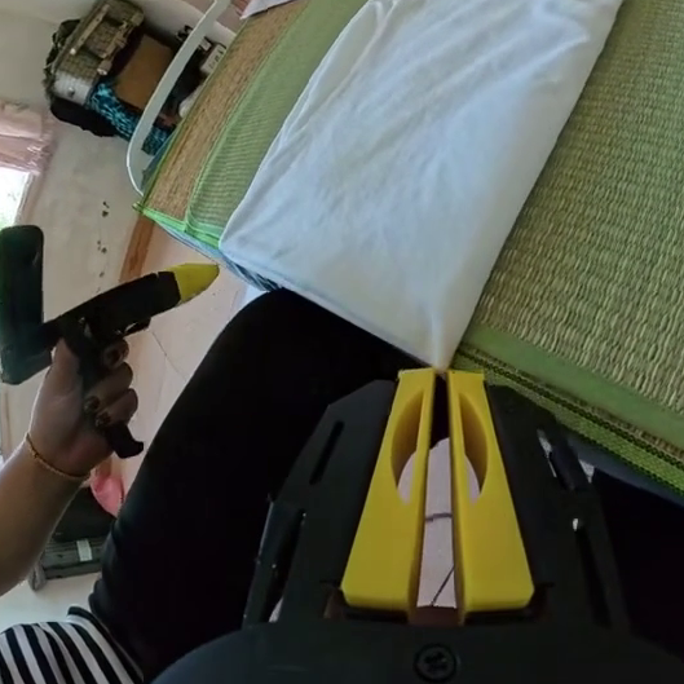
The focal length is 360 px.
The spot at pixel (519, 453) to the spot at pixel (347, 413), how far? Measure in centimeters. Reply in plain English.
The direct distance between the spot at pixel (519, 453) and the spot at pixel (347, 413) works out to 4.7 cm.
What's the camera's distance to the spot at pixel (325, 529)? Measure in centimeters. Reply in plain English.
The spot at pixel (325, 529) appears at a camera distance of 6.9 cm.
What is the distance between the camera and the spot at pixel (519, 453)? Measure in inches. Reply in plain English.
The spot at pixel (519, 453) sits 3.0 in from the camera.
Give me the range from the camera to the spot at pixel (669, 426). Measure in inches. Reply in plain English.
From where the picture was taken, the spot at pixel (669, 426) is about 4.2 in away.
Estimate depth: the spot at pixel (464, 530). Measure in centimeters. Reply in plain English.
The estimated depth of the spot at pixel (464, 530) from the camera is 6.3 cm.
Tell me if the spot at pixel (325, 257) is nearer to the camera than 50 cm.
Yes
